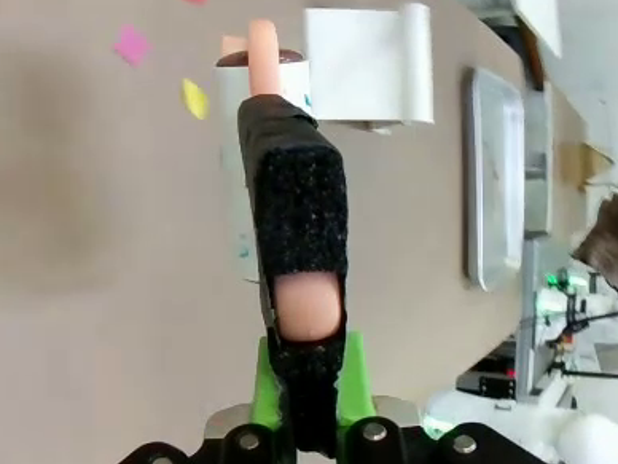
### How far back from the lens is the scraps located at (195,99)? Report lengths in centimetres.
It's roughly 38.7 centimetres from the lens.

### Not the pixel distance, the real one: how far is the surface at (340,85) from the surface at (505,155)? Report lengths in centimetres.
About 67.0 centimetres.

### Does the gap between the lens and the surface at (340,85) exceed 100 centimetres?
no

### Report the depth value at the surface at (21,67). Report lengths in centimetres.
Looks like 27.5 centimetres.

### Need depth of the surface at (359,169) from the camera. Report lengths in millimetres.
The surface at (359,169) sits about 582 millimetres away.

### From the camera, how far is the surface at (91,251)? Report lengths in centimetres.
Depth: 32.3 centimetres.

